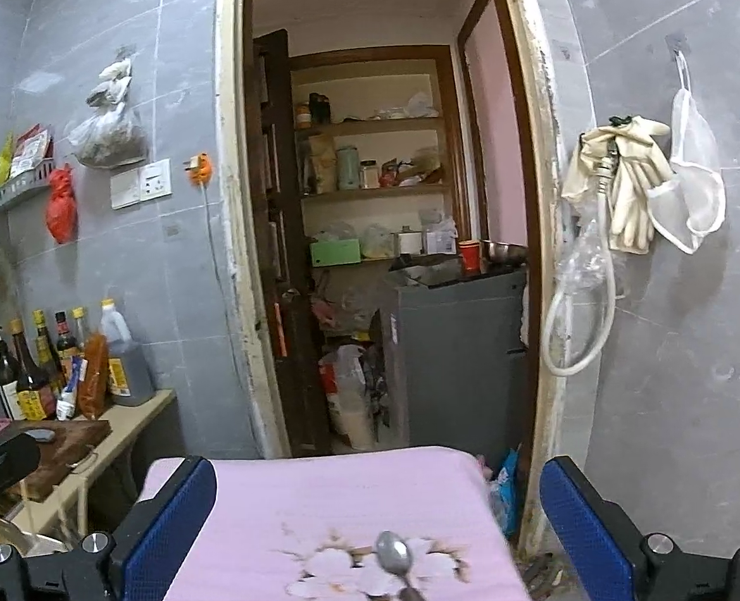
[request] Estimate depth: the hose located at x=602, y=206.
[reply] approx. 626 millimeters
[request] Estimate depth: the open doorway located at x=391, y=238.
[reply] approx. 2080 millimeters
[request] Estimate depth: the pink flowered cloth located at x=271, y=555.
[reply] approx. 353 millimeters
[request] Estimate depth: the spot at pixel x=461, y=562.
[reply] approx. 322 millimeters
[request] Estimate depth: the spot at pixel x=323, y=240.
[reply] approx. 1961 millimeters
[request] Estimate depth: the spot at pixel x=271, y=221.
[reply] approx. 1570 millimeters
